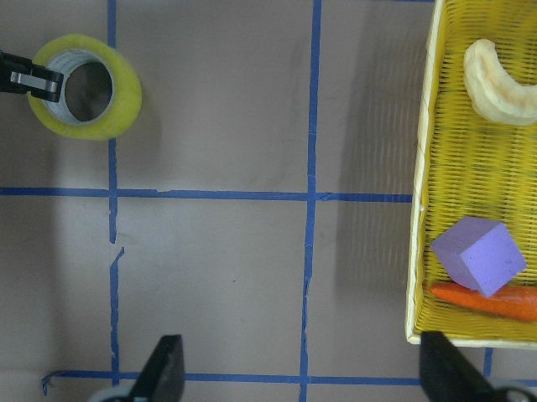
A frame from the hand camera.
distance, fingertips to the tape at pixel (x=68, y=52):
41.1 cm
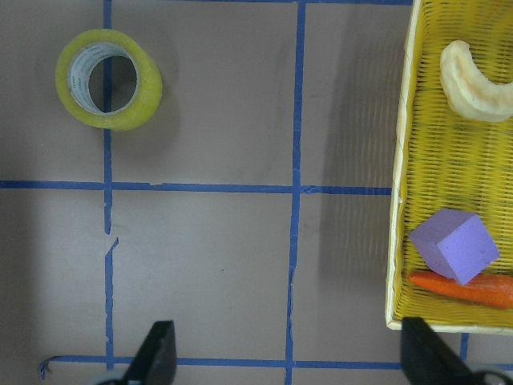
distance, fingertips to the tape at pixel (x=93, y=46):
39.9 cm
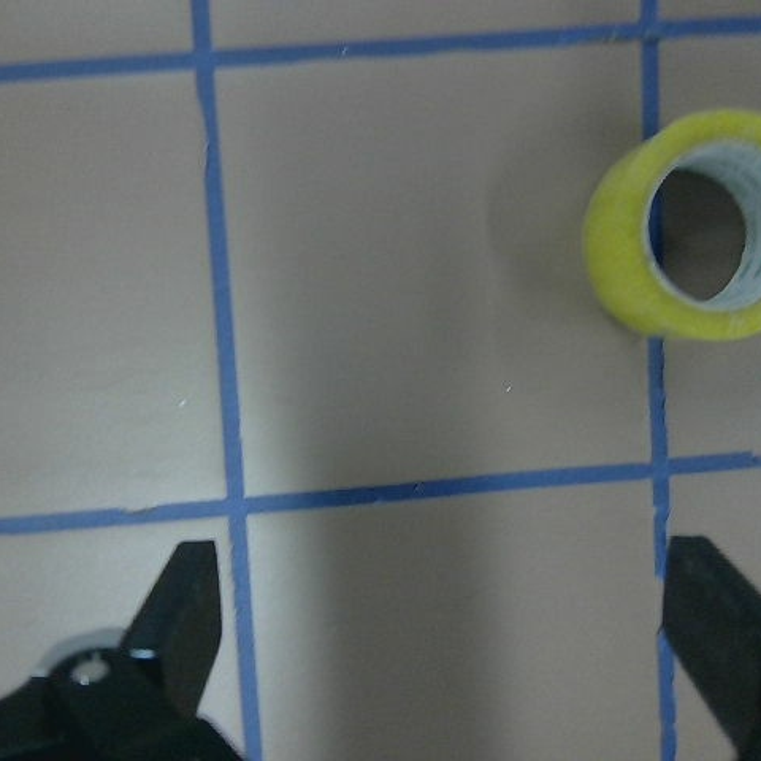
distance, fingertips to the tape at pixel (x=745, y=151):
30.7 cm
